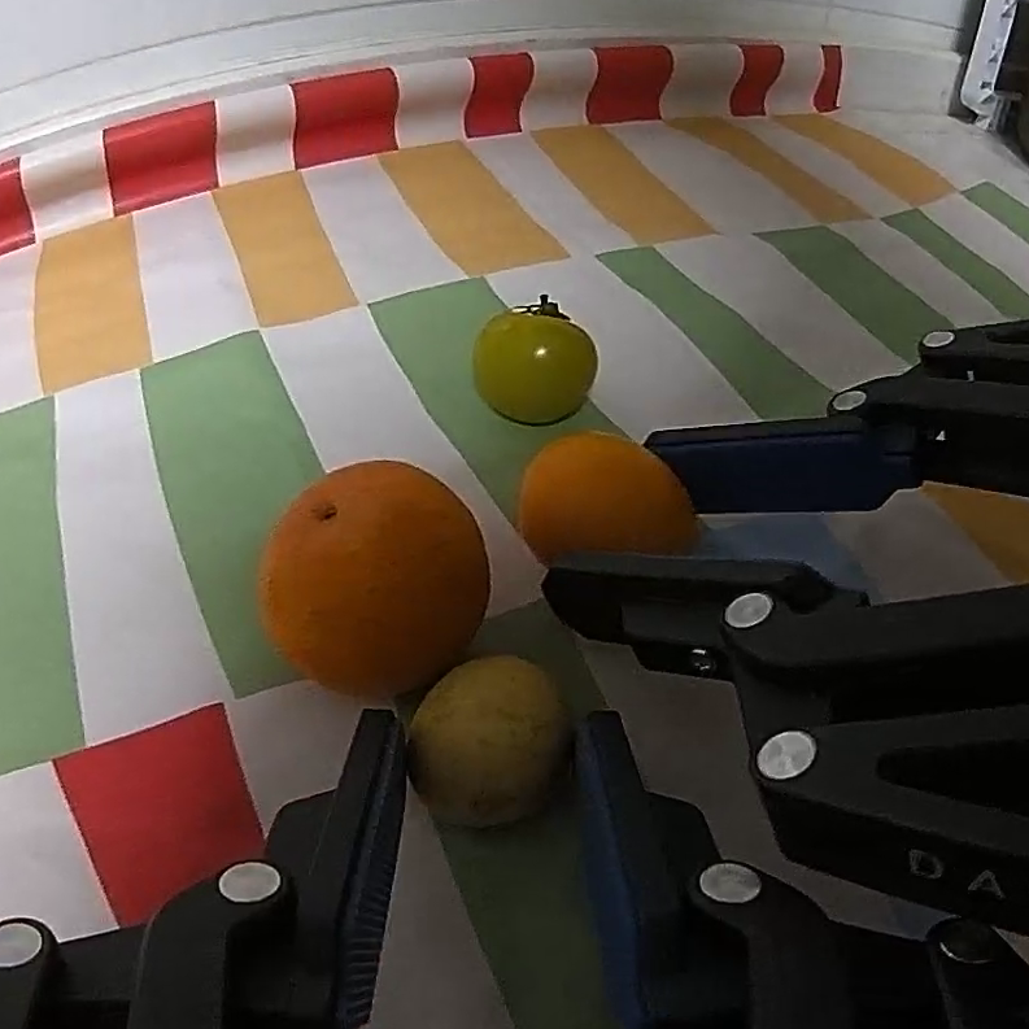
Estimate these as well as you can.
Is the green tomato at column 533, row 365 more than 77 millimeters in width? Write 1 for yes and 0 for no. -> 0
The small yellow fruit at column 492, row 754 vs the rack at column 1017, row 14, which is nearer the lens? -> small yellow fruit
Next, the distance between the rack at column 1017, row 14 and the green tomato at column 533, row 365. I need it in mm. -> 464
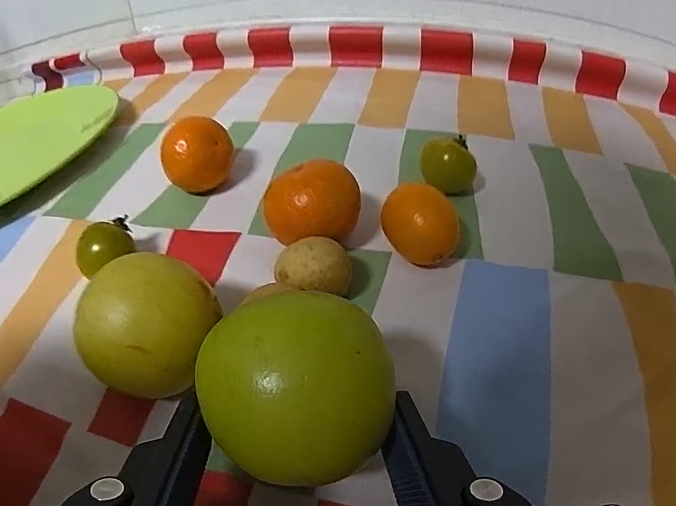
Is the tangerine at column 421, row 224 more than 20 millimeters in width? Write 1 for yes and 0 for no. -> 1
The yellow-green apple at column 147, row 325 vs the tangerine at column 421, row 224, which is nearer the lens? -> yellow-green apple
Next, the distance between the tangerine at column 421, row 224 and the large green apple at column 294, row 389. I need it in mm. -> 106
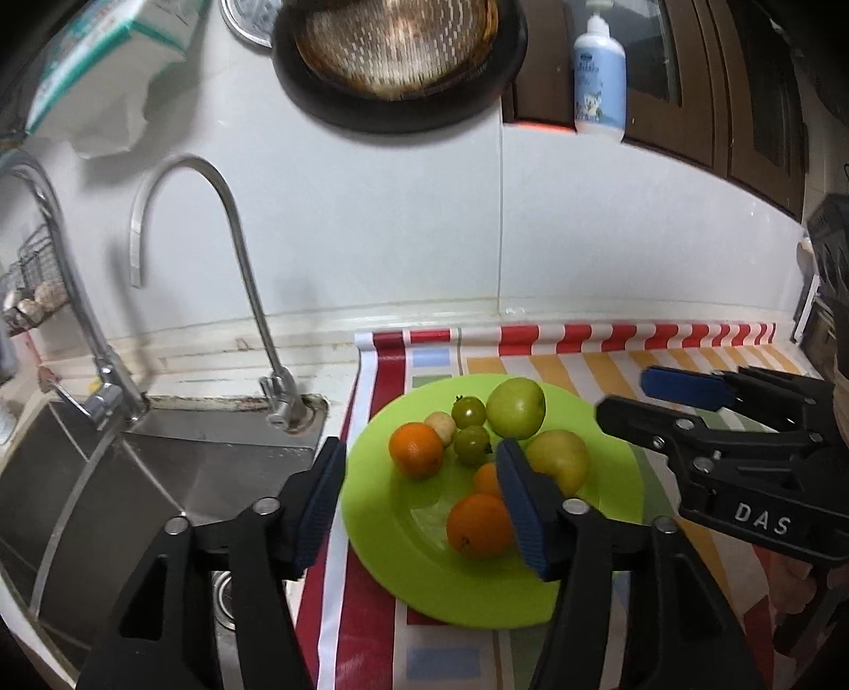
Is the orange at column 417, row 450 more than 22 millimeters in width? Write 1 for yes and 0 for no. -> 1
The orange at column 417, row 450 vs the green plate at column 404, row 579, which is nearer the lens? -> green plate
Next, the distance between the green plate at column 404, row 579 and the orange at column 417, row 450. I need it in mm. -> 86
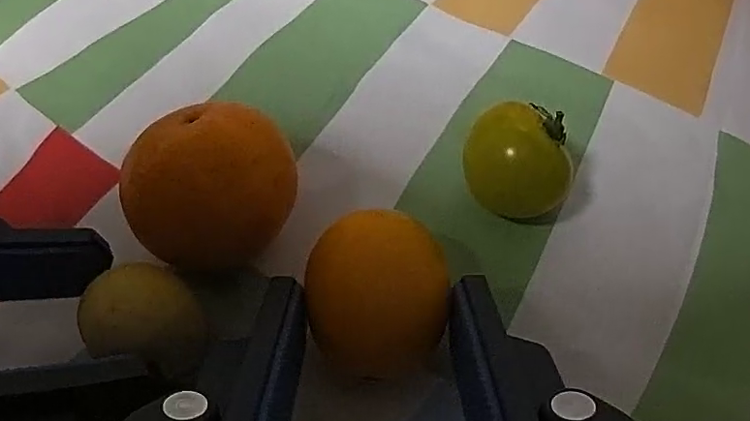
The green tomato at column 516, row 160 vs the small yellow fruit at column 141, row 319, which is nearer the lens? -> small yellow fruit
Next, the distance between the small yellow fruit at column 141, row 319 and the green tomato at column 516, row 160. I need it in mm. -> 91
